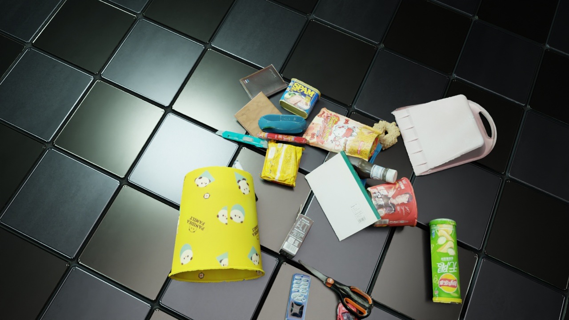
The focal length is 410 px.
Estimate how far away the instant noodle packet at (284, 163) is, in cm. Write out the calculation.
Opposite edges: (286, 143), (277, 183)
Real size parallel to the image plane ≈ 11.8 cm
Size in pixels = sqrt((286 - 277)^2 + (183 - 143)^2) = 41 px
Depth = focal length * real size / size in pixels = 410 * 11.8 / 41 = 118.0 cm
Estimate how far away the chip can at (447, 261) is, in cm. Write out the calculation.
Opposite edges: (443, 218), (447, 303)
Real size parallel to the image plane ≈ 22.8 cm
Size in pixels = sqrt((447 - 443)^2 + (303 - 218)^2) = 85 px
Depth = focal length * real size / size in pixels = 410 * 22.8 / 85 = 110.0 cm
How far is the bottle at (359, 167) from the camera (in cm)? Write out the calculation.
Opposite edges: (326, 156), (396, 180)
Real size parallel to the image plane ≈ 20.6 cm
Size in pixels = sqrt((396 - 326)^2 + (180 - 156)^2) = 74 px
Depth = focal length * real size / size in pixels = 410 * 20.6 / 74 = 114.1 cm
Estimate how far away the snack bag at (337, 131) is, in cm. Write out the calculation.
Opposite edges: (309, 124), (374, 151)
Real size parallel to the image plane ≈ 20.4 cm
Size in pixels = sqrt((374 - 309)^2 + (151 - 124)^2) = 70 px
Depth = focal length * real size / size in pixels = 410 * 20.4 / 70 = 119.5 cm
